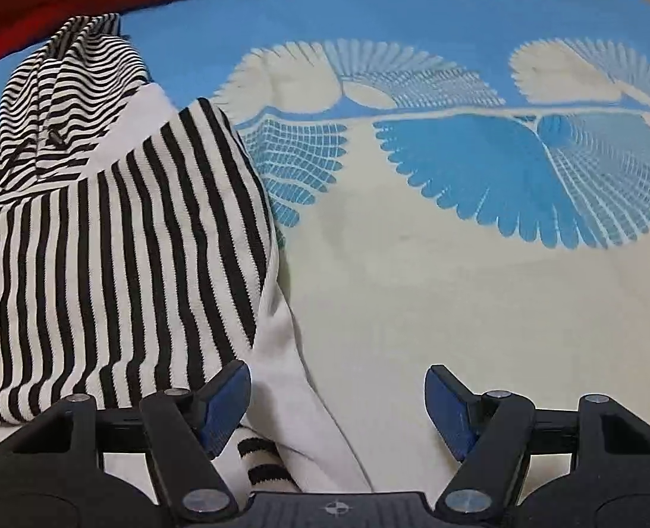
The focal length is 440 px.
### For my depth test, please say which of the surface at (550, 328) and the surface at (441, 160) is the farther object. Format: JSON
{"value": "surface at (441, 160)"}

### For my depth test, please say which of the surface at (228, 43) and the surface at (263, 294) is the farther object. Format: JSON
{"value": "surface at (228, 43)"}

### For my depth test, please say which of the surface at (479, 80) and the surface at (564, 364) is the farther object. Format: JSON
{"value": "surface at (479, 80)"}

### How far from the surface at (564, 364) is the surface at (550, 328)? Report lengths in millimeters. Format: JSON
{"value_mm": 23}

### What is the true 3D distance from the surface at (263, 294) to the surface at (228, 43)? Report lengths in millimeters. Format: JSON
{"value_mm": 391}

### Quick check: how far is the surface at (479, 80) from the surface at (441, 160)? Report lengths in millimeters. Format: JSON
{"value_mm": 139}

